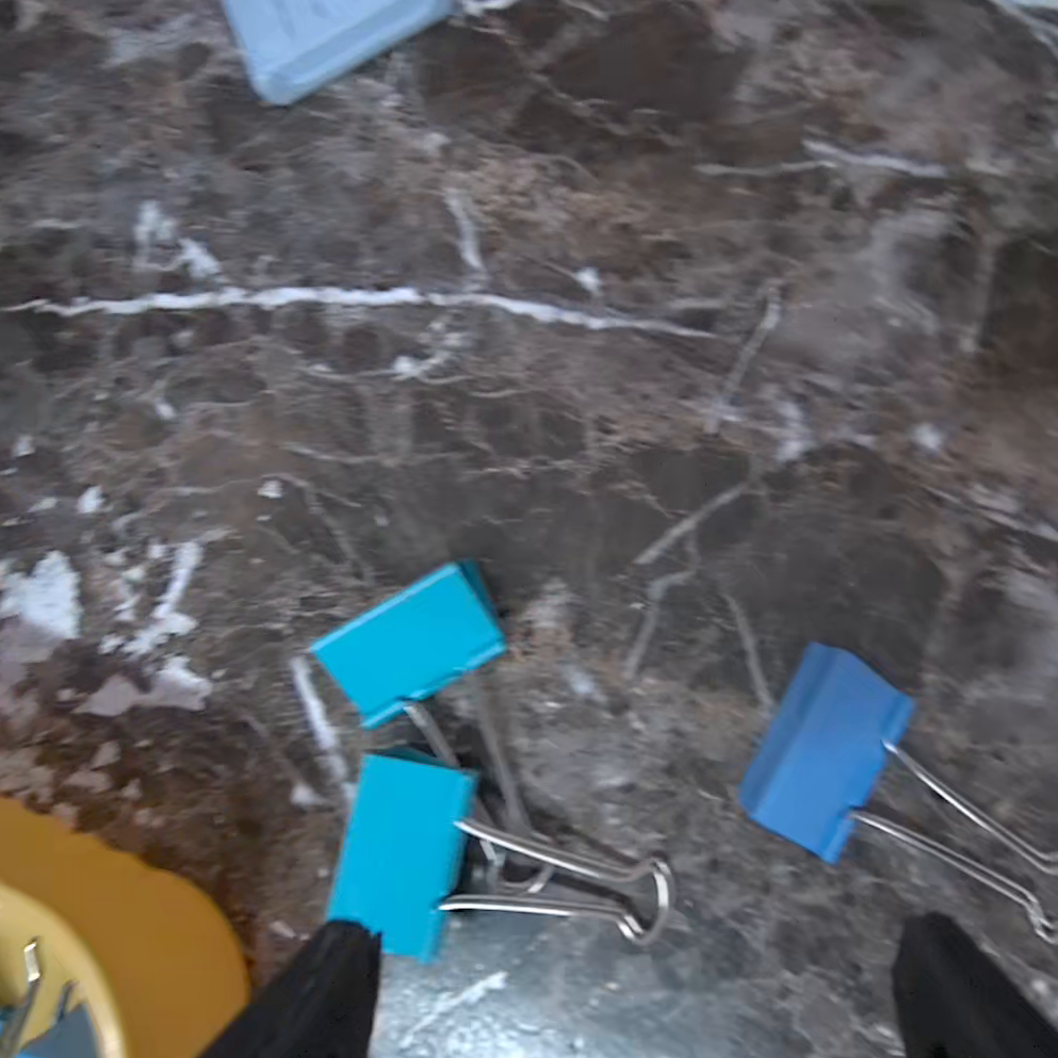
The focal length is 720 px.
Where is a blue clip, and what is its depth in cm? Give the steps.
Pixel: (430, 634)
Opposite edges: (341, 686), (489, 600)
Size in pixels = √((489 − 341)² + (686 − 600)²) = 171 px
Physical size ≈ 5.2 cm
Distance from the camera = focal length × physical size ÷ size in pixels = 720 × 5.2 ÷ 171 = 21.9 cm
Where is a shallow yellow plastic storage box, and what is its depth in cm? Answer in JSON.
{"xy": [131, 931], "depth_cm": 18.9}
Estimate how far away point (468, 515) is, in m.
0.24
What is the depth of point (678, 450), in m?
0.24
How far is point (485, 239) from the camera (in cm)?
26.0
